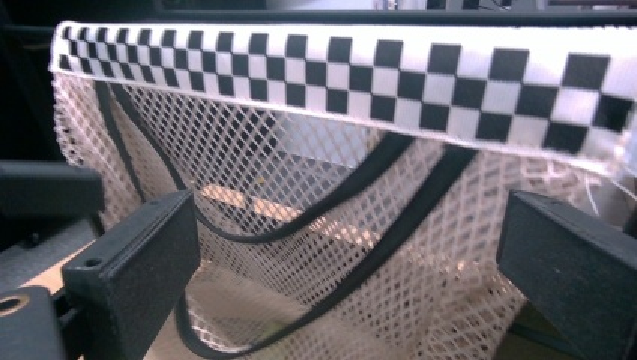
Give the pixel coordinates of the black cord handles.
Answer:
(419,203)

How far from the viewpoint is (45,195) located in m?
0.14

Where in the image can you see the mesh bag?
[301, 195]

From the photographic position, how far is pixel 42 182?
0.14 meters
